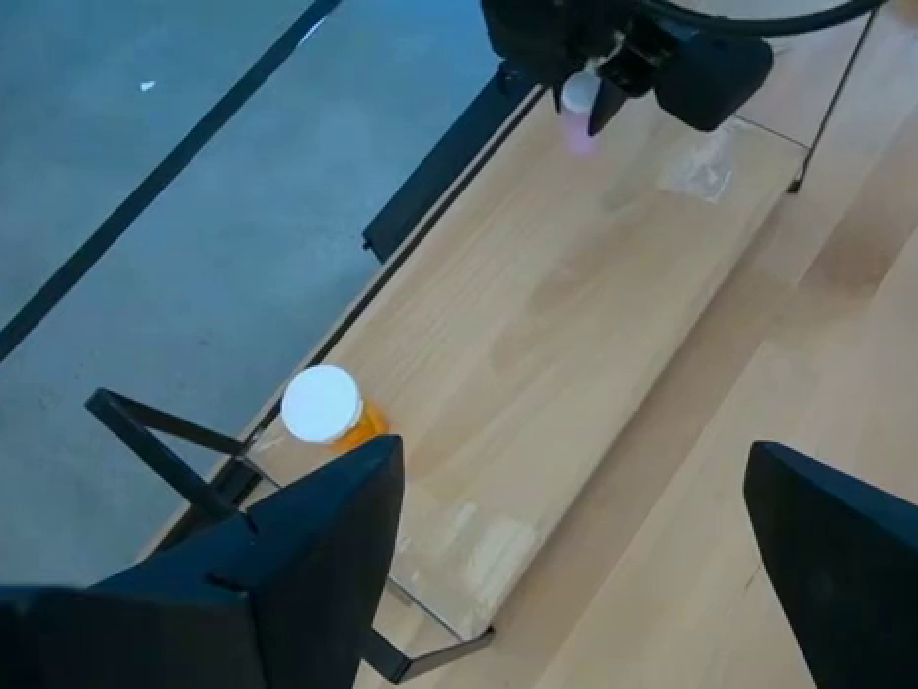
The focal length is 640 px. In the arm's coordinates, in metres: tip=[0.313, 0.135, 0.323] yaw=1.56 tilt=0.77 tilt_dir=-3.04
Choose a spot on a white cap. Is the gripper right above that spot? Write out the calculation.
White cap: at (322, 405)
Spot straight below the gripper: (589, 599)
Offset right in the image ≈ -0.147 m
Offset up in the image ≈ 0.098 m
Image right, in the arm's axes = (cos(yaw), sin(yaw)) = (cos(1.56), sin(1.56)) = (0.011, 1.000)
Image up, in the arm's axes = (-sin(yaw), cos(yaw)) = (-1.000, 0.011)
Move = offset right × image right + offset up × image up = -0.147 × (0.011, 1.000) + 0.098 × (-1.000, 0.011) = (-0.100, -0.146) m
Goal = tip + move = (0.313, 0.135) + (-0.100, -0.146) = (0.213, -0.011) m
Distance to move = √((-0.100)² + (-0.146)²) = 0.177 m
Lined up (within 0.02 m)? 0.177 ≥ 0.02, so no
